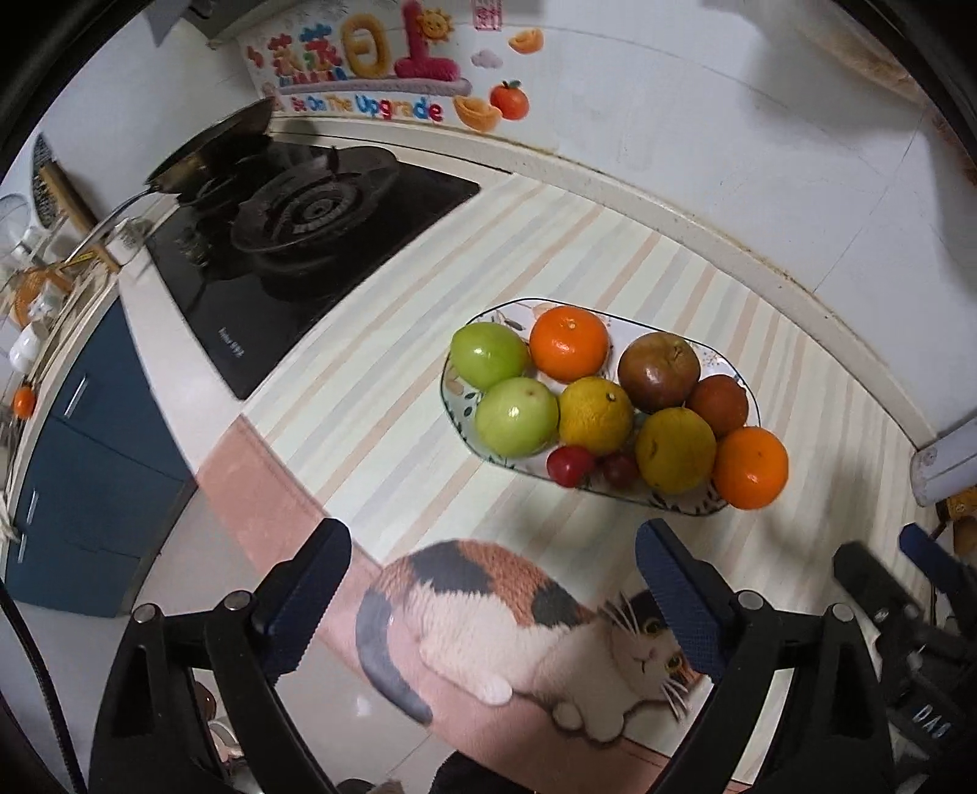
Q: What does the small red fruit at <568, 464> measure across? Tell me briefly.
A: 1.2 inches wide.
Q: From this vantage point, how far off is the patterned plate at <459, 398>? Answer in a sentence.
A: The camera is 11.6 inches from the patterned plate at <459, 398>.
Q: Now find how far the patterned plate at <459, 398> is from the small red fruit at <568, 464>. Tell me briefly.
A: About 4.1 inches.
